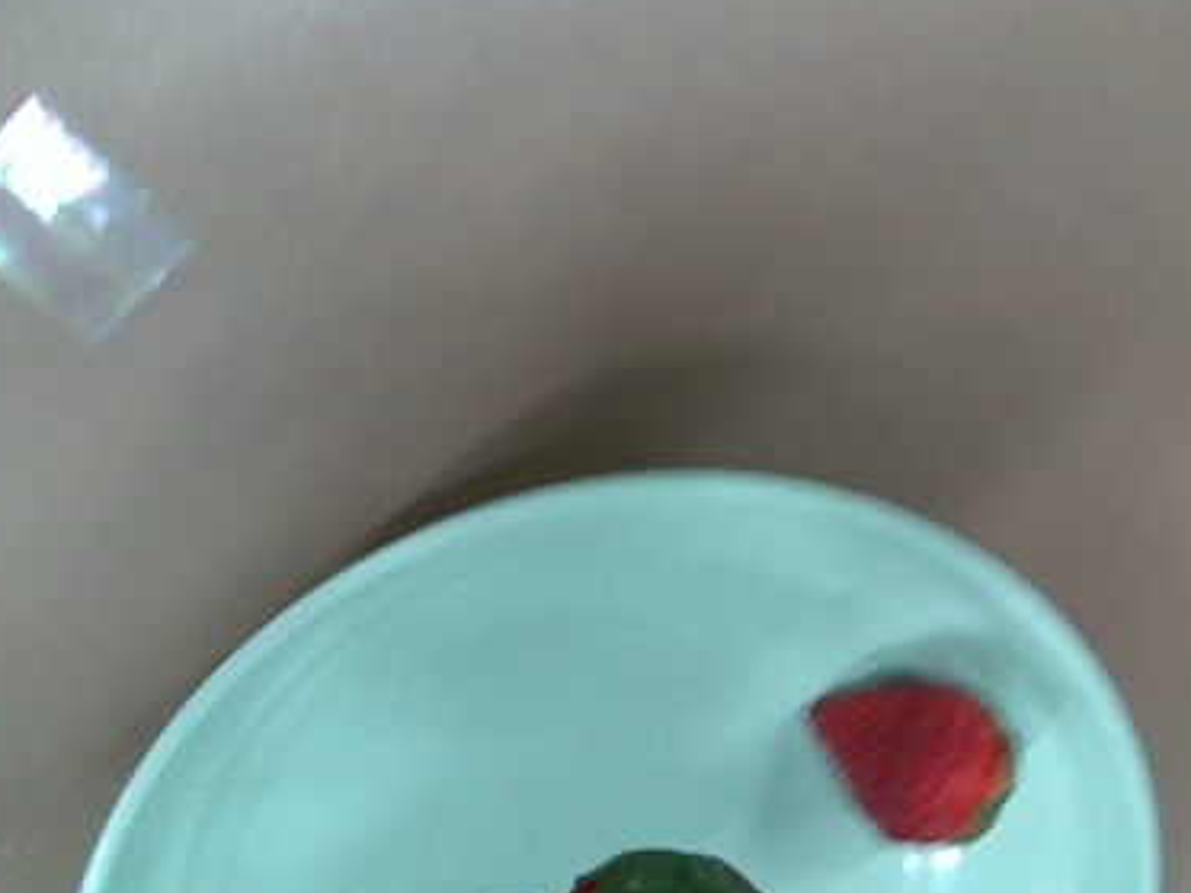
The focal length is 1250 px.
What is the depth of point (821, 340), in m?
0.220
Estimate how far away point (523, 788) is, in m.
0.231
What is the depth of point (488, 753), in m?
0.227
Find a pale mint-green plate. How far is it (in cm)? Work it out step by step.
Position in the image: (571, 673)
Endpoints: (123, 796), (1150, 796)
Apparent size = 1150 - 123 = 1027 px
Real size: about 17.7 cm
Distance = focal length * real size / apparent size = 1250 * 17.7 / 1027 = 21.5 cm
